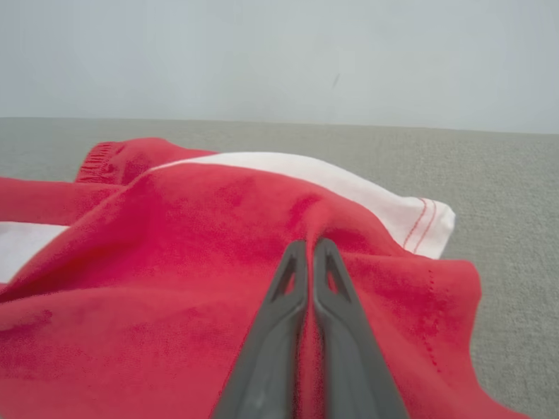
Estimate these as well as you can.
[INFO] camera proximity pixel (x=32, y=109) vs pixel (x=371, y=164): pixel (x=371, y=164)
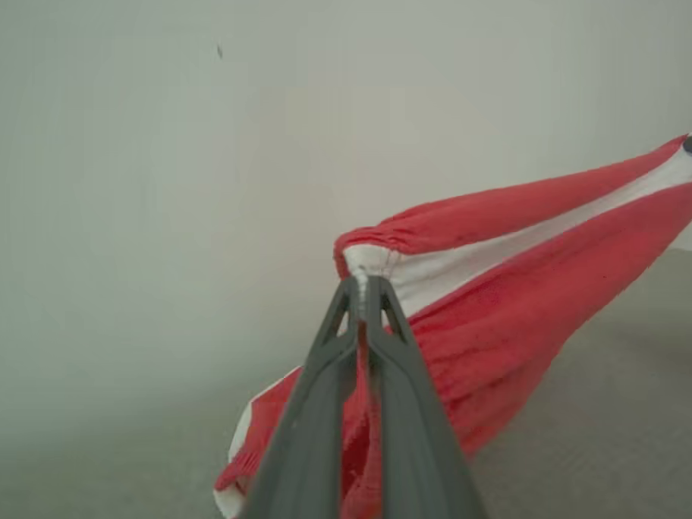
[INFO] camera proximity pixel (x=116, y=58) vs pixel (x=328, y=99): pixel (x=116, y=58)
